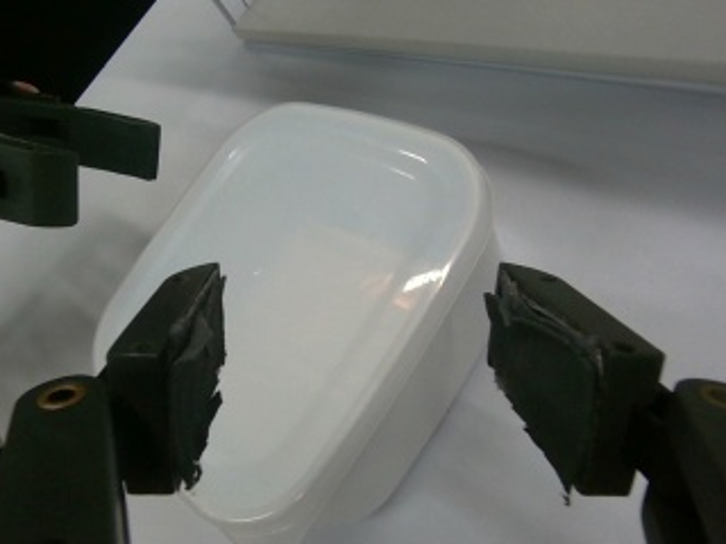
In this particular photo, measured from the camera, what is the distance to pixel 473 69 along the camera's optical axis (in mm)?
239

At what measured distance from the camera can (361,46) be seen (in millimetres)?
267

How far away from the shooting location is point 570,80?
0.703 feet

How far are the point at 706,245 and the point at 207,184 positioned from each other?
170mm

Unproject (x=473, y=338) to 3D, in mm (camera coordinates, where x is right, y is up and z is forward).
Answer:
(37, -23, 172)

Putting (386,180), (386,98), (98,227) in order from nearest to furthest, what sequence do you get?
(386,180)
(386,98)
(98,227)

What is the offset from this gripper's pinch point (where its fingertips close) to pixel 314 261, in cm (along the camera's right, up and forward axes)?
(-1.2, 1.1, 3.1)

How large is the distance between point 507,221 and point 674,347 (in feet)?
0.231

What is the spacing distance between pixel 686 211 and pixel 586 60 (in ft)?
0.235

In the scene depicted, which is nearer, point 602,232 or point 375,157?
point 375,157

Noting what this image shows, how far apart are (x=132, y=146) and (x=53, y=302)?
159 mm

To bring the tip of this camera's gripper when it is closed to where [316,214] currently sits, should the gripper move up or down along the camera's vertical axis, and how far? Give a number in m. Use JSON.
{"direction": "up", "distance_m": 0.026}

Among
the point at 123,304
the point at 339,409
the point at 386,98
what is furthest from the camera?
the point at 386,98

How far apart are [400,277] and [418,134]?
4.6 centimetres

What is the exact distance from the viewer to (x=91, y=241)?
1.019ft

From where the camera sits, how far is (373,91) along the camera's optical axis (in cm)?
26.1

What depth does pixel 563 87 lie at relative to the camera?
214 millimetres

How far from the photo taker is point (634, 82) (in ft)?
0.652

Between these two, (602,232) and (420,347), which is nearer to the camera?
(420,347)

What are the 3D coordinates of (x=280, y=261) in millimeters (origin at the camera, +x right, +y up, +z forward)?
(-26, 3, 149)

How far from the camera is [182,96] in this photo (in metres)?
0.342

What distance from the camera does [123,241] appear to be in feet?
0.974

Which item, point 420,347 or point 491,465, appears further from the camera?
point 491,465

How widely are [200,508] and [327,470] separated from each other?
0.036 m

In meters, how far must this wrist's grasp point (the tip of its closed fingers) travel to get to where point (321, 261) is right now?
0.033

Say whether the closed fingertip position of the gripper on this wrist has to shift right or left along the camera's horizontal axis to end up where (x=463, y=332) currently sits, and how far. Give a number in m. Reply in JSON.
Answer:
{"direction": "right", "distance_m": 0.034}

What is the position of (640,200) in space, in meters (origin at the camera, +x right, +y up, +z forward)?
(0.096, 0.025, 0.181)
